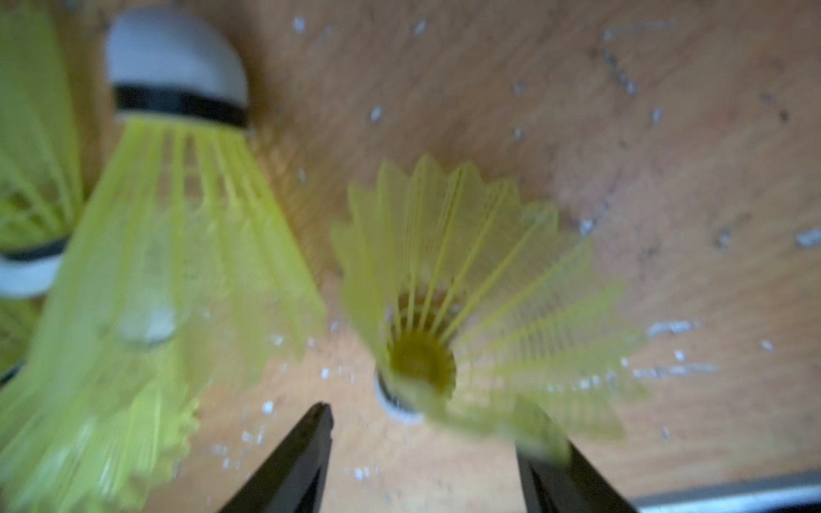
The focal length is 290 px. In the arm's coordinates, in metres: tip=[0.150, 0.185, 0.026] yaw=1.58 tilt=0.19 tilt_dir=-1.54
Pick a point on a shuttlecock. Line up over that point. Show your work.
Shuttlecock: pixel (477, 300)
Where the gripper would land: (424, 365)
Gap right in the picture ~ 0.016 m
Gap up in the picture ~ 0.035 m
Picture right, in the arm's axes = (cos(yaw), sin(yaw)) = (cos(1.58), sin(1.58)) = (-0.009, 1.000)
Picture up, in the arm's axes = (-sin(yaw), cos(yaw)) = (-1.000, -0.009)
Move = gap right * picture right + gap up * picture up = 0.016 * (-0.009, 1.000) + 0.035 * (-1.000, -0.009) = (-0.035, 0.016) m
Target = tip + move = (0.150, 0.185) + (-0.035, 0.016) = (0.115, 0.201) m
Distance to move = sqrt((-0.035)**2 + 0.016**2) = 0.038 m
Lined up before the move (within 0.02 m)? 0.038 >= 0.02, so no
